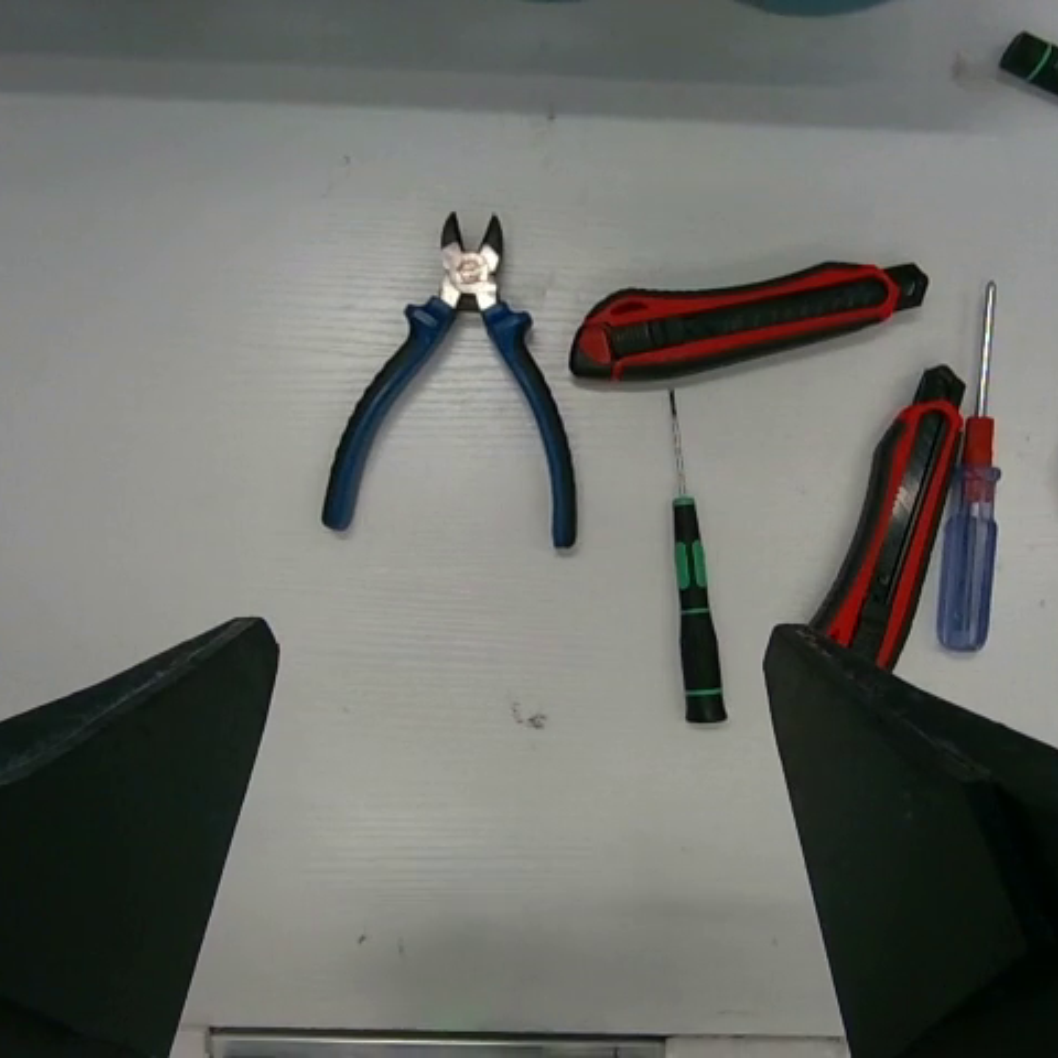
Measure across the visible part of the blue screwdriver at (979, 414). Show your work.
True size: about 16.7 cm
Endpoints: (961, 651), (990, 282)
Apparent size = sqrt((990 - 961)^2 + (651 - 282)^2) = 370 px
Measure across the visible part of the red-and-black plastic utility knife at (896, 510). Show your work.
True size: about 3.2 cm
Endpoints: (867, 499), (937, 525)
Apparent size = sqrt((937 - 867)^2 + (525 - 499)^2) = 75 px
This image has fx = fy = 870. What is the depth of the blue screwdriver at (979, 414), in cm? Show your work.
Depth = focal length * true size / apparent size = 870 * 16.7 / 370 = 39.3 cm
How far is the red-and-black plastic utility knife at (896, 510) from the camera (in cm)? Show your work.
Depth = focal length * true size / apparent size = 870 * 3.2 / 75 = 37.1 cm
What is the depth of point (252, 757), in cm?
14.3
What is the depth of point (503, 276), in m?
0.39
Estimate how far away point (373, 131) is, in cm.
39.2
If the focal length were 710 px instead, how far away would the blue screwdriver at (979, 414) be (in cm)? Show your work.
Depth = focal length * true size / apparent size = 710 * 16.7 / 370 = 32.0 cm
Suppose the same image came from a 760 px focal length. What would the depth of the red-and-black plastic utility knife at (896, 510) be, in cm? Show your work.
Depth = focal length * true size / apparent size = 760 * 3.2 / 75 = 32.4 cm
